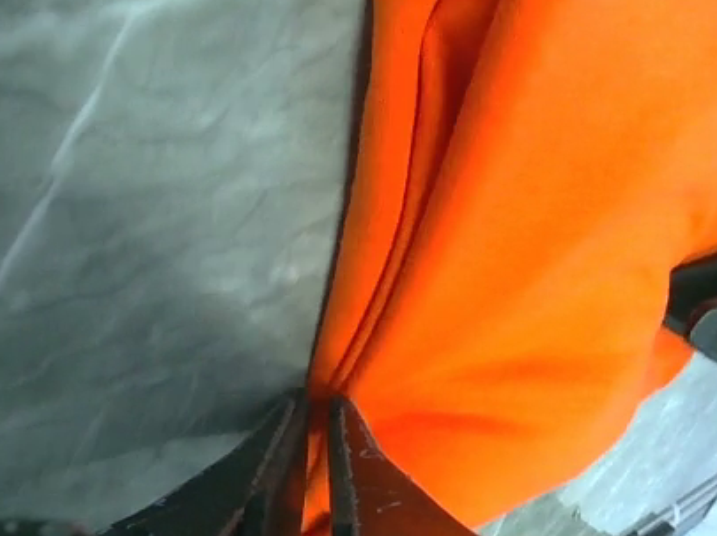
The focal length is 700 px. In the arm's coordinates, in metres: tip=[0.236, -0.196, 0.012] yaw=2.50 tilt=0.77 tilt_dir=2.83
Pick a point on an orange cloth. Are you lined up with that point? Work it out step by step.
Orange cloth: at (609, 76)
Spot straight below the gripper: (309, 407)
Gap right in the image ≈ 0.060 m
Gap up in the image ≈ 0.063 m
Image right, in the arm's axes = (cos(yaw), sin(yaw)) = (cos(2.50), sin(2.50)) = (-0.801, 0.598)
Image up, in the arm's axes = (-sin(yaw), cos(yaw)) = (-0.598, -0.801)
Move = gap right × image right + gap up × image up = 0.060 × (-0.801, 0.598) + 0.063 × (-0.598, -0.801) = (-0.086, -0.015) m
Goal = tip + move = (0.236, -0.196) + (-0.086, -0.015) = (0.150, -0.211) m
Length of the move = √((-0.086)² + (-0.015)²) = 0.087 m
Lined up (within 0.02 m)? 0.087 ≥ 0.02, so no
